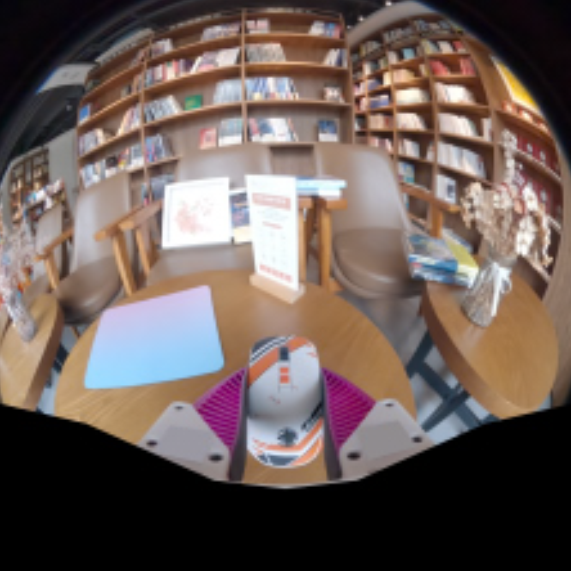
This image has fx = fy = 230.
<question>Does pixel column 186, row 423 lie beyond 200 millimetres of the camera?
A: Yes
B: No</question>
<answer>B: No</answer>
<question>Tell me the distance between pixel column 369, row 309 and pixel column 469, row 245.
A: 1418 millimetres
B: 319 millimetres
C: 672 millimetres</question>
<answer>A: 1418 millimetres</answer>
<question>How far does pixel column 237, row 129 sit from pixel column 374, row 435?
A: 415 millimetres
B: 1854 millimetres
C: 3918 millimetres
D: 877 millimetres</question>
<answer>B: 1854 millimetres</answer>
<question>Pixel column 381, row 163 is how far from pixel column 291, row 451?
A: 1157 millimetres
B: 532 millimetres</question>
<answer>A: 1157 millimetres</answer>
